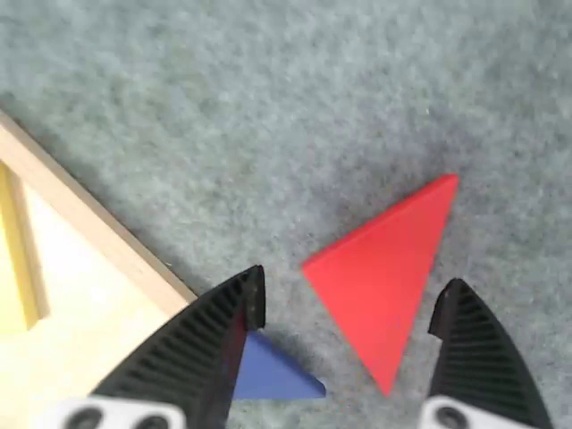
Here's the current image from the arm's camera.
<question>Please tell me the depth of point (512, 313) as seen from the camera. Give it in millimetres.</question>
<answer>179</answer>
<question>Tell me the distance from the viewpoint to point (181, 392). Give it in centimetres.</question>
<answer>8.0</answer>
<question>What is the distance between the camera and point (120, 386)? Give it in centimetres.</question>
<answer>8.0</answer>
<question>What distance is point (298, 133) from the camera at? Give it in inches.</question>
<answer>6.2</answer>
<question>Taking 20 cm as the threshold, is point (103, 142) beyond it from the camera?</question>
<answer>No</answer>
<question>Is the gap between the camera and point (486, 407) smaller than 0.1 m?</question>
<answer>Yes</answer>
